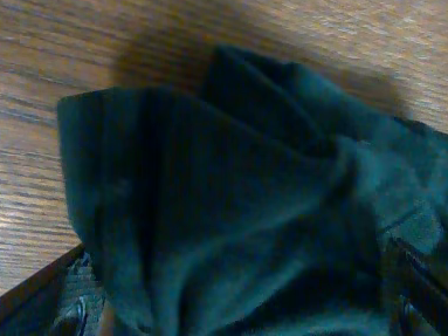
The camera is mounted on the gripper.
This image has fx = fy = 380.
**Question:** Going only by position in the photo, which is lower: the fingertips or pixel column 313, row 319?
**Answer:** Pixel column 313, row 319.

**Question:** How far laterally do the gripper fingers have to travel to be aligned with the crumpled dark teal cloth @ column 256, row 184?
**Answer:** Right by 4 mm.

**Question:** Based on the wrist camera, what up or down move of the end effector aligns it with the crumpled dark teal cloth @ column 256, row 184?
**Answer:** Up by 21 mm.

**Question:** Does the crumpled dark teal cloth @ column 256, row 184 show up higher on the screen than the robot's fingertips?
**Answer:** Yes.

